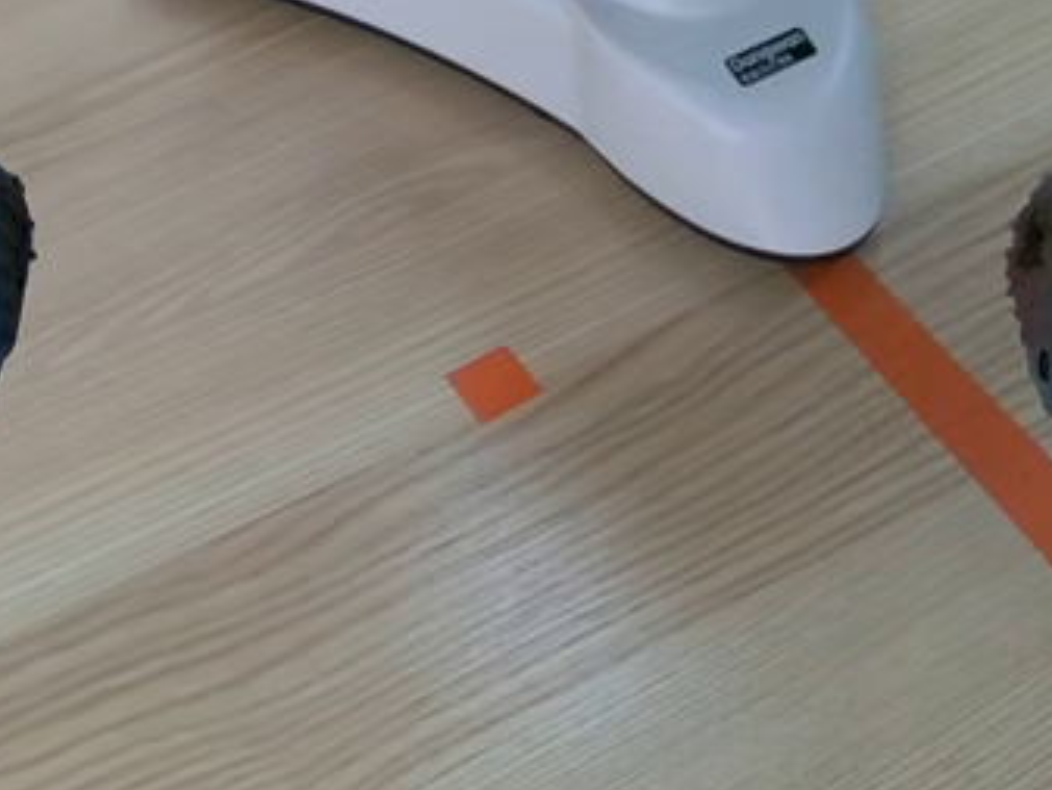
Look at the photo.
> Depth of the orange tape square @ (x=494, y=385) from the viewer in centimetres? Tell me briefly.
Measured from the camera, the orange tape square @ (x=494, y=385) is 34.0 cm away.
